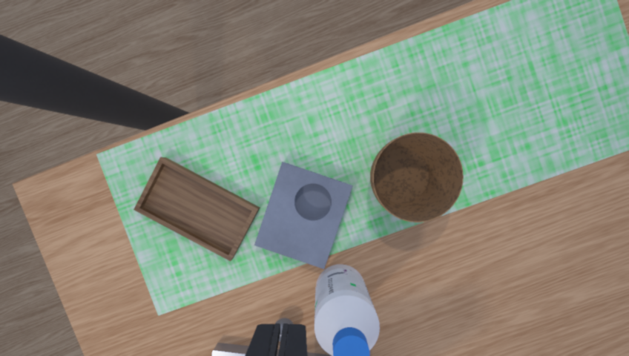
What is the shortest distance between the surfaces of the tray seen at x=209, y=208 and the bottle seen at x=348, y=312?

4 in

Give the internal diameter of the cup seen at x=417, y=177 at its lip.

3 in

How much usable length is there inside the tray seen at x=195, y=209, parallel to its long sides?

5 in

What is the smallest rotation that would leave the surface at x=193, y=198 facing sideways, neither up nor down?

90 deg

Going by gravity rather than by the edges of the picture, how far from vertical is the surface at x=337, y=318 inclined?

35 deg

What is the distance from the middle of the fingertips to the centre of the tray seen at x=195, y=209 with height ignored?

5 in

